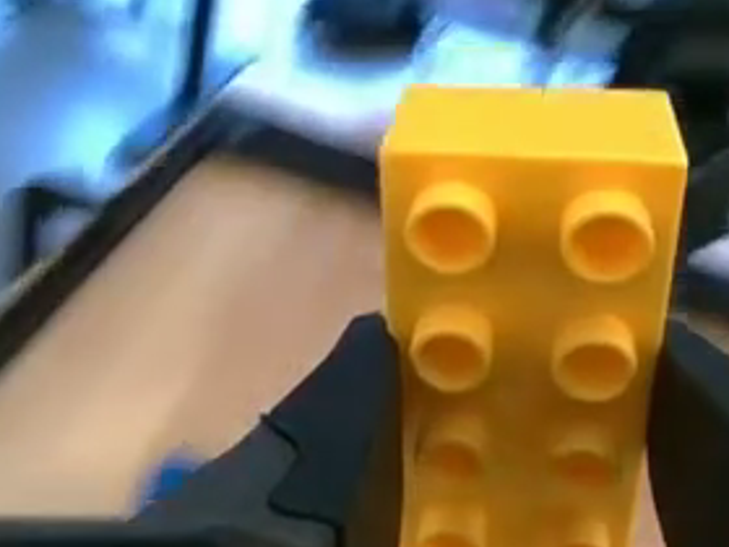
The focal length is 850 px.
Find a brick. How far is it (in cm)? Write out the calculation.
Position in the image: (535, 329)
Endpoints: (388, 329), (661, 338)
Apparent size = √((661 - 388)² + (338 - 329)²) = 273 px
Physical size ≈ 3.1 cm
Depth = focal length · physical size / apparent size = 850 · 3.1 / 273 = 9.7 cm
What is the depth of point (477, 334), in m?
0.09
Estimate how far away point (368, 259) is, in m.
0.69
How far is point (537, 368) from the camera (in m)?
0.10
